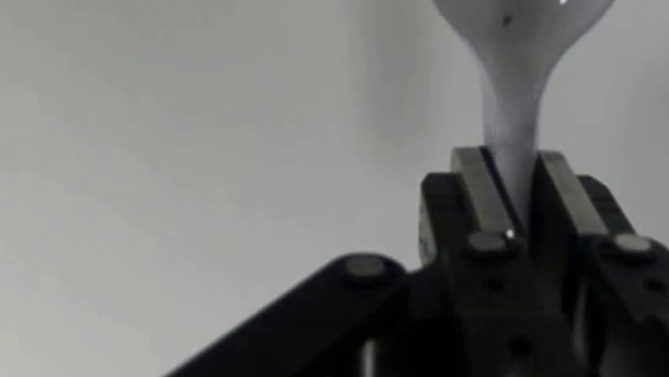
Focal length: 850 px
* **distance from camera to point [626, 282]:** 12 cm
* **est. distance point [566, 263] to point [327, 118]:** 11 cm
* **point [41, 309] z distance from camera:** 26 cm
